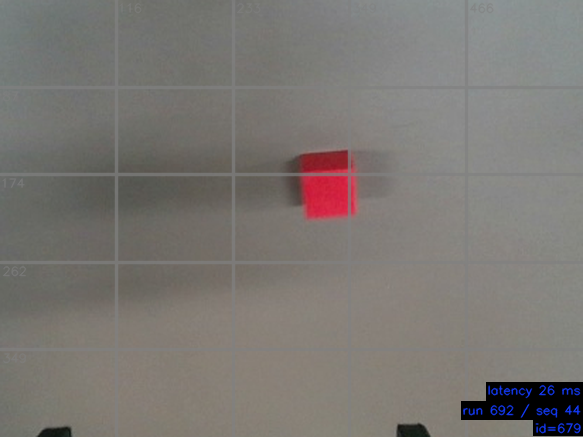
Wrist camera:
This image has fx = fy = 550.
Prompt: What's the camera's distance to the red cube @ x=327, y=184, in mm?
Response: 375 millimeters

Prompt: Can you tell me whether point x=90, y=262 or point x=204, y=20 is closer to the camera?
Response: point x=204, y=20

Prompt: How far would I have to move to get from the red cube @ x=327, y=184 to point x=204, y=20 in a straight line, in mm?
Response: 134 millimeters

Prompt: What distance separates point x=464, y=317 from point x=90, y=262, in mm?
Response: 314 millimeters

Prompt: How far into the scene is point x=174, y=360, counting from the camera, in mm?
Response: 488 millimeters

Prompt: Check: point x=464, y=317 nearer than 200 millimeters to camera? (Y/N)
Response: N

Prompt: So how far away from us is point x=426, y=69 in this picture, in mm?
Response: 369 millimeters

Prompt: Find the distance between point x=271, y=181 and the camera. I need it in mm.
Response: 408 millimeters

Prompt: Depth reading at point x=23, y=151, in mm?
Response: 398 millimeters

